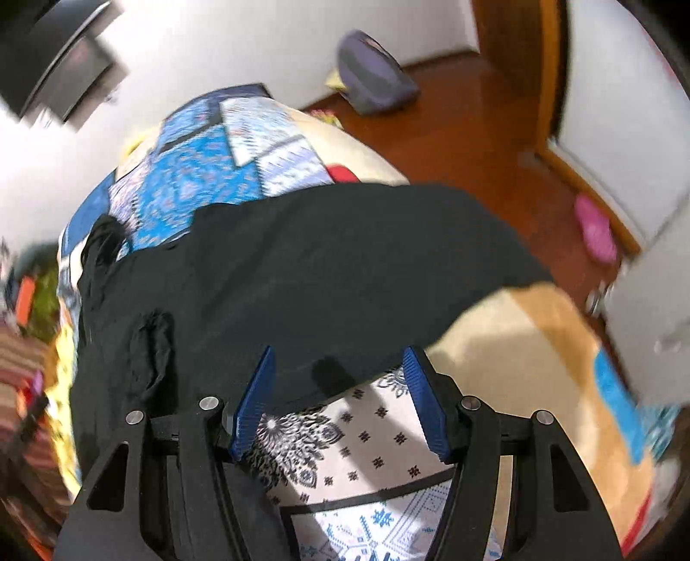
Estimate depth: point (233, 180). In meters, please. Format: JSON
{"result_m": 0.357}
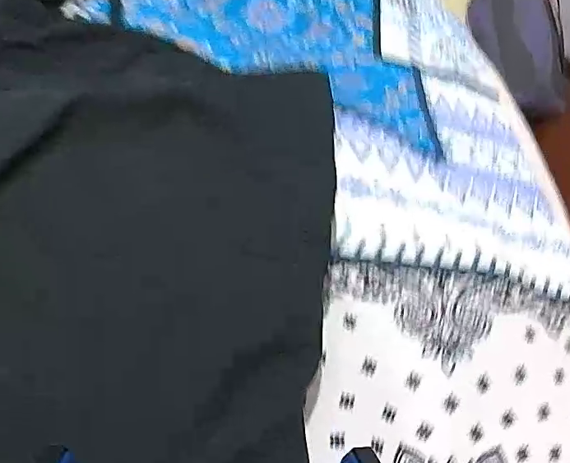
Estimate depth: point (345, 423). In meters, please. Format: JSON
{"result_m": 0.186}
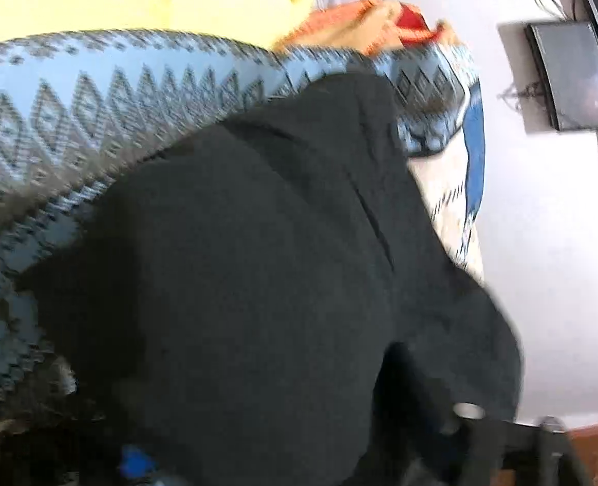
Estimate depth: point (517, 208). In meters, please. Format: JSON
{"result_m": 1.022}
